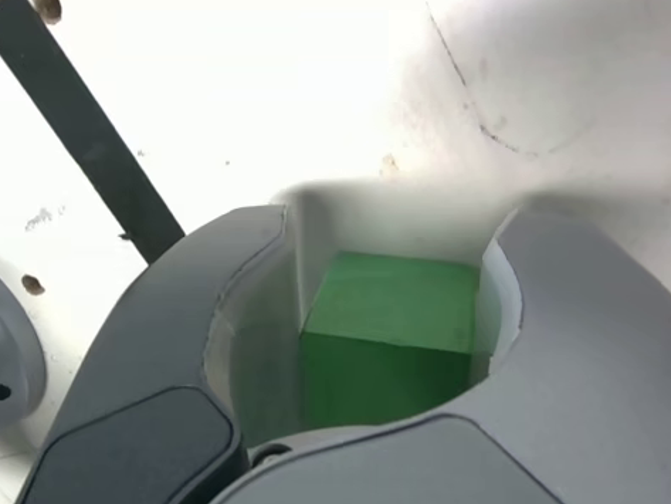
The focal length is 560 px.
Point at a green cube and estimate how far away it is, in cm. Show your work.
Location: (387, 337)
Edge pixels: (301, 338), (472, 351)
Size in the image = √((472 − 301)² + (351 − 338)²) = 171 px
Real size ≈ 3.7 cm
Distance from the camera = focal length × real size / size in the image = 560 × 3.7 / 171 = 12.1 cm
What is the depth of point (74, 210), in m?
0.18
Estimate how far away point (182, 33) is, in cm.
14.2
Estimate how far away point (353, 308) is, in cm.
13.2
